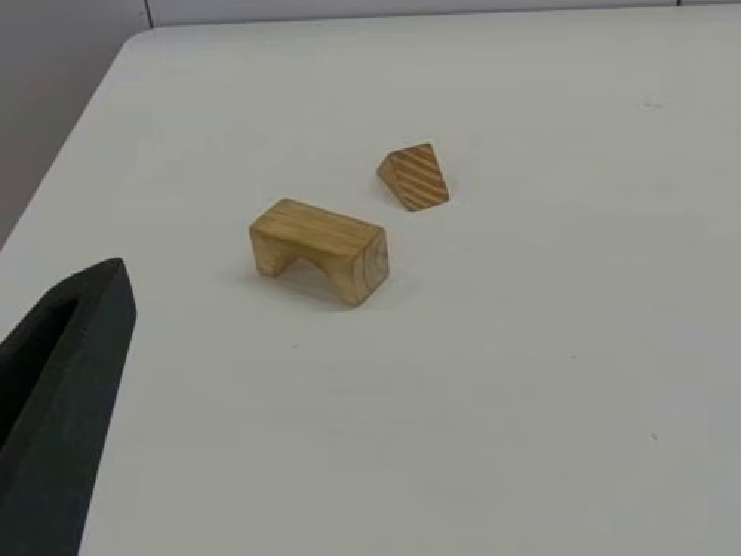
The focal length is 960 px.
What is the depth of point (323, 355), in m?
0.43
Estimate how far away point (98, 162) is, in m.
0.57
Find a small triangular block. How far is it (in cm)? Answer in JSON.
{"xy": [414, 177], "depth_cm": 52.0}
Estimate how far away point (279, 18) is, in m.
0.71
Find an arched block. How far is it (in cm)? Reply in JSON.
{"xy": [320, 248], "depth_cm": 44.7}
